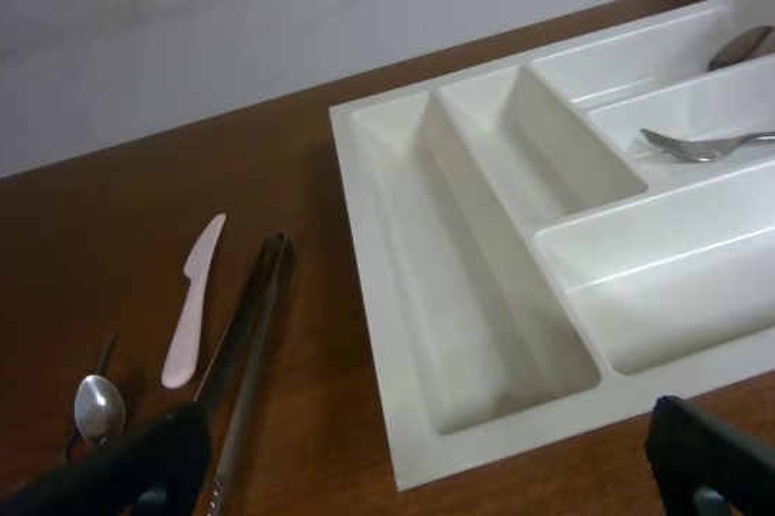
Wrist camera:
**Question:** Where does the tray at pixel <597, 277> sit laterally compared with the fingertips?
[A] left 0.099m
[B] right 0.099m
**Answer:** B

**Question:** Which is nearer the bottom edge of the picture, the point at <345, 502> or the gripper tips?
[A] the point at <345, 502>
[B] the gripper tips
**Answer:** A

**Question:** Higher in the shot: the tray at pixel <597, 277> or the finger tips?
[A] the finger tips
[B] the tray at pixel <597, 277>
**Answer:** B

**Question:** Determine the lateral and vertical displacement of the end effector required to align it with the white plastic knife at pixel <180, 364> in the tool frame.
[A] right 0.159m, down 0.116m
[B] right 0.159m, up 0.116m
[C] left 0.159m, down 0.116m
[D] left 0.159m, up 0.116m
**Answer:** C

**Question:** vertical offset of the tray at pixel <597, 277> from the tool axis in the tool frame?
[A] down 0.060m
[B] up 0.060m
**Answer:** A

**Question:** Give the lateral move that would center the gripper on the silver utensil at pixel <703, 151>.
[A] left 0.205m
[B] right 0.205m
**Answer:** B

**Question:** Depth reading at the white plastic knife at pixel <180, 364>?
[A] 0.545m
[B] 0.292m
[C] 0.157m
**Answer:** B

